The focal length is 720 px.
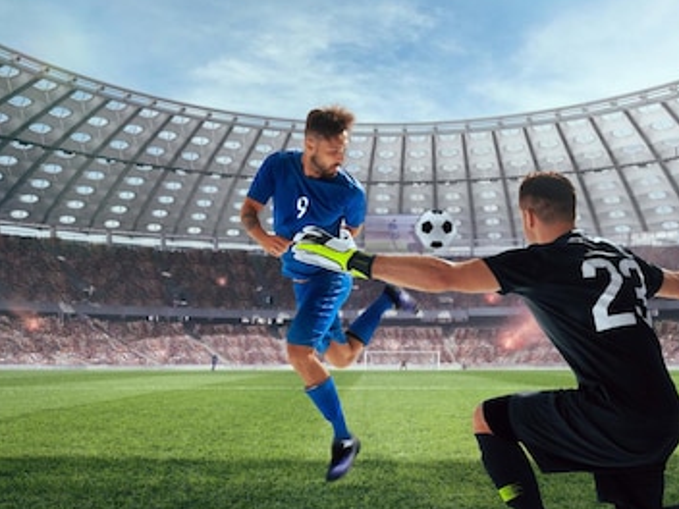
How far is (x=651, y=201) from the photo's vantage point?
43.4m

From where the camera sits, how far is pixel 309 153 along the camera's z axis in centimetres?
518

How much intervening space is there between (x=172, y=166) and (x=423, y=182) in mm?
15085

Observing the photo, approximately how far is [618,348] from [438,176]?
42.2 m

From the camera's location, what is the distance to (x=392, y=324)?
57504 millimetres

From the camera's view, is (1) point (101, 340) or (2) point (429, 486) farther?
(1) point (101, 340)

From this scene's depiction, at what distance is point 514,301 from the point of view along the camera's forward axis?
57.5m

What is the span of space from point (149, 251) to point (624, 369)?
56732mm

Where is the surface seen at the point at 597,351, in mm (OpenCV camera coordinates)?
(1102, 417, 2997)

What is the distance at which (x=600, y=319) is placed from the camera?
296 cm

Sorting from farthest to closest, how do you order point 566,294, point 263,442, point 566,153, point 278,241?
point 566,153 > point 263,442 > point 278,241 > point 566,294

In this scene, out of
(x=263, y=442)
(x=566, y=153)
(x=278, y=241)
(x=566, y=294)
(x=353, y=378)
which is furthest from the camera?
(x=566, y=153)

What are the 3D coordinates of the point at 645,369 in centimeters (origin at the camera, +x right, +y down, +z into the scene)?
(130, 49, 296)

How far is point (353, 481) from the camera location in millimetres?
5440

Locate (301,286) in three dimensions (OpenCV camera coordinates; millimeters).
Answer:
(-279, 242, 5476)

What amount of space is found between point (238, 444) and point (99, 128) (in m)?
33.2

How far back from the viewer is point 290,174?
17.6 feet

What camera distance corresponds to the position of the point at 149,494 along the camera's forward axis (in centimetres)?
498

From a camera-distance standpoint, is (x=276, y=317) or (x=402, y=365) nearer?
(x=402, y=365)

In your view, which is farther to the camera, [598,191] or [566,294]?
[598,191]

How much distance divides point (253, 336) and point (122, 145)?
20.1 m

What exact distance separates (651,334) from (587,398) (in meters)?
0.39

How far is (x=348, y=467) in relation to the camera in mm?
5208
